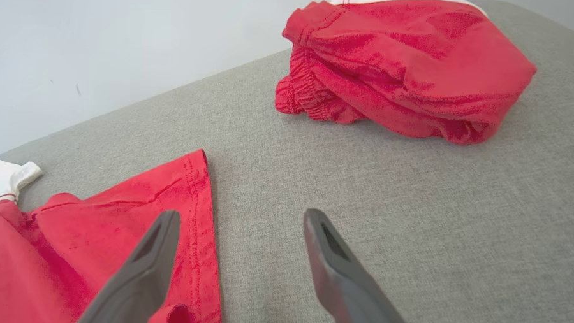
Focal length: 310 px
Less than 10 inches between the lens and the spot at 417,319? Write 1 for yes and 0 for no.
1

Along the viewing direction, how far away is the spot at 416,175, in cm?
19.7 centimeters

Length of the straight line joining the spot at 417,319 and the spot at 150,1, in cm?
53.3 centimeters

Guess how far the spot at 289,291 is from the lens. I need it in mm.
161 millimeters

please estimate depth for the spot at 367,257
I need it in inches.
6.5 inches

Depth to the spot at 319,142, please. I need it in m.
0.240 meters

